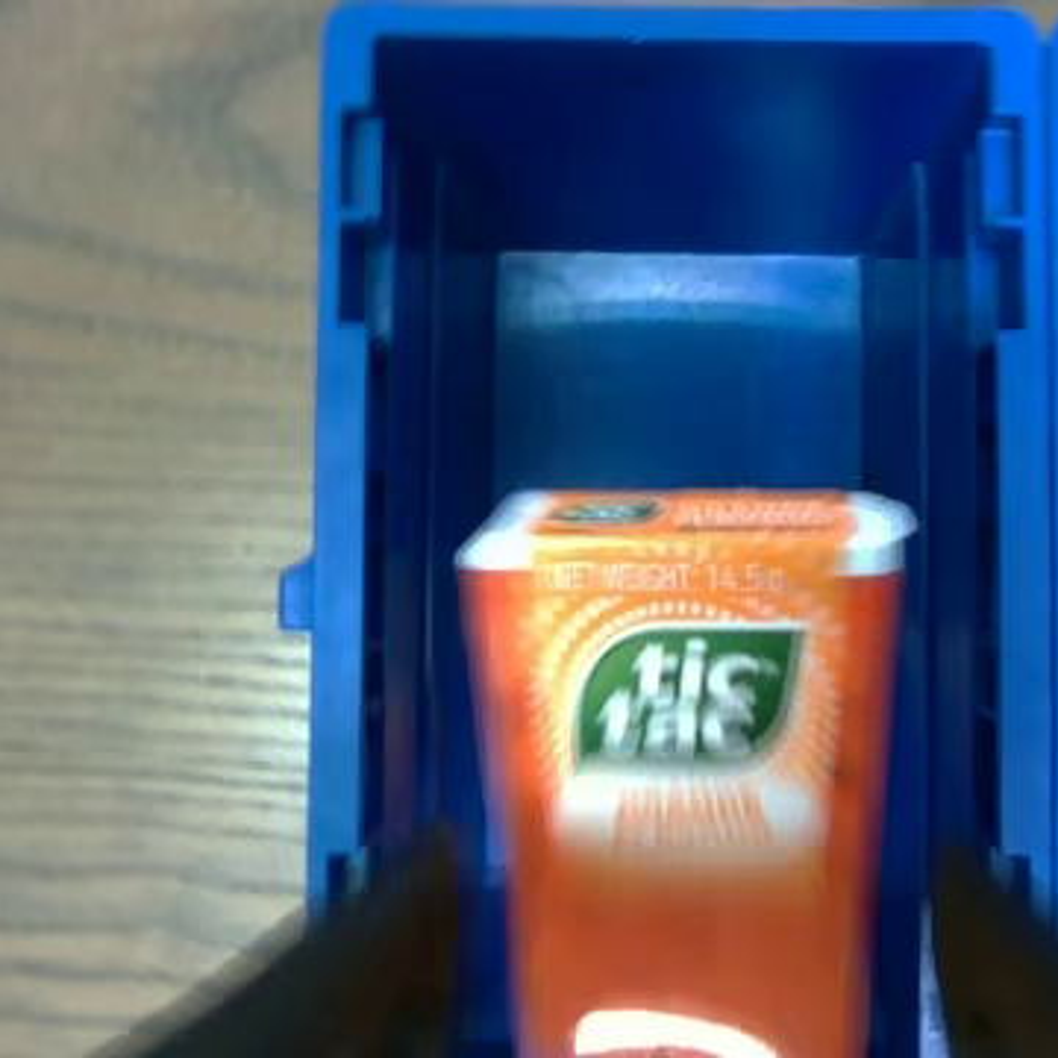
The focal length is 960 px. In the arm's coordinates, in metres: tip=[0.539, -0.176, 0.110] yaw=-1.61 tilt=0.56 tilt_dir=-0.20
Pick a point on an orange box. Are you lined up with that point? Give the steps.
Orange box: pixel (680, 739)
Where the gripper would land: (675, 883)
Gap right in the image ≈ 0.000 m
Gap up in the image ≈ 0.015 m
Image right, in the arm's axes = (cos(yaw), sin(yaw)) = (cos(-1.61), sin(-1.61)) = (-0.039, -0.999)
Image up, in the arm's axes = (-sin(yaw), cos(yaw)) = (0.999, -0.039)
Move = gap right * image right + gap up * image up = 0.000 * (-0.039, -0.999) + 0.015 * (0.999, -0.039) = (0.015, -0.001) m
Target = tip + move = (0.539, -0.176) + (0.015, -0.001) = (0.554, -0.177) m
Distance to move = sqrt(0.015^2 + (-0.001)^2) = 0.015 m
Lined up (within 0.02 m)? 0.015 < 0.02, so yes
